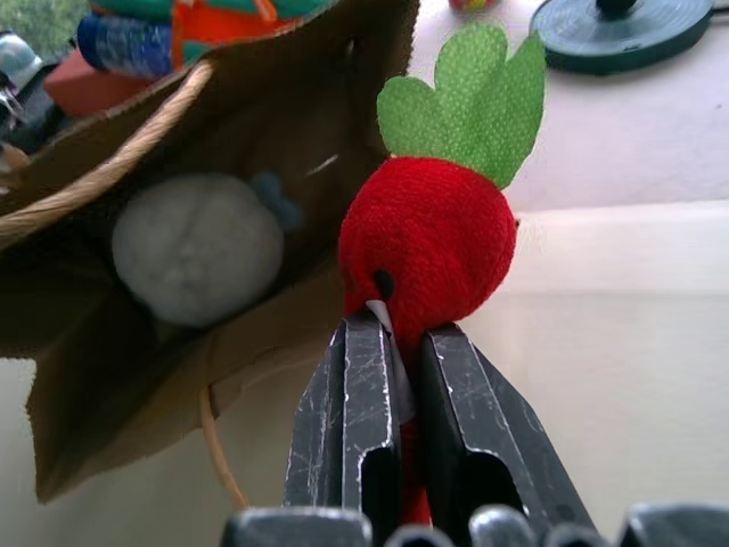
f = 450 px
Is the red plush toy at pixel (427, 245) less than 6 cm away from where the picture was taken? No
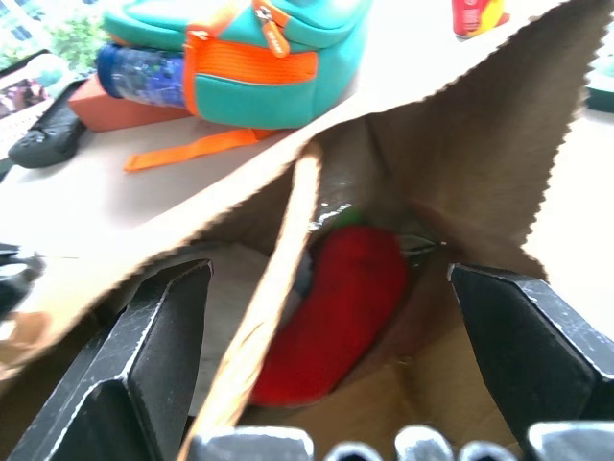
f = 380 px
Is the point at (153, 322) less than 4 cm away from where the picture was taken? No
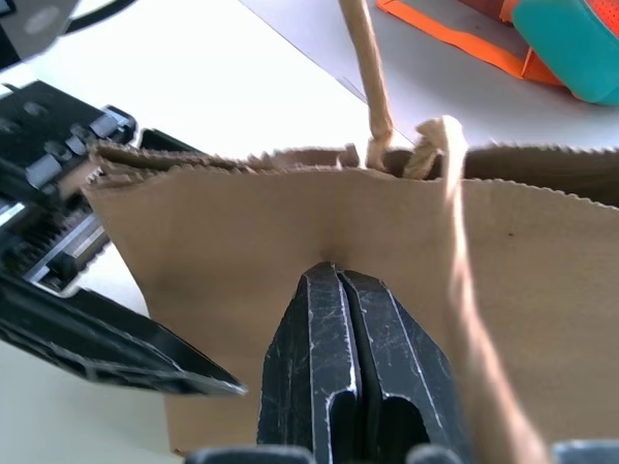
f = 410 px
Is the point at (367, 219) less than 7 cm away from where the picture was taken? No
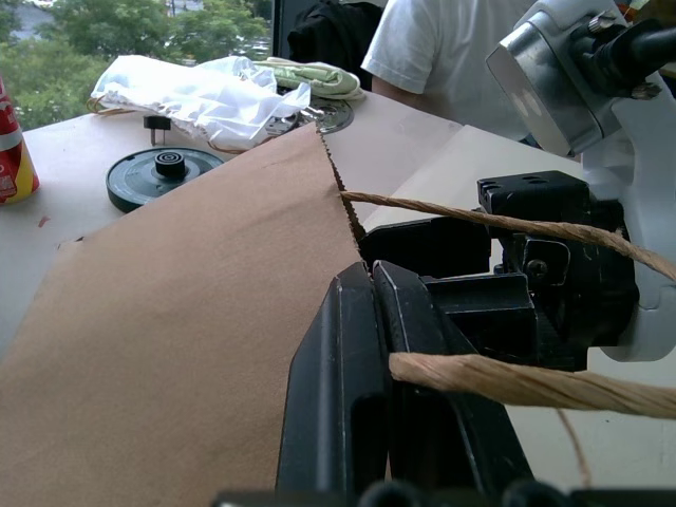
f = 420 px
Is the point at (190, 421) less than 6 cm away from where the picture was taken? No
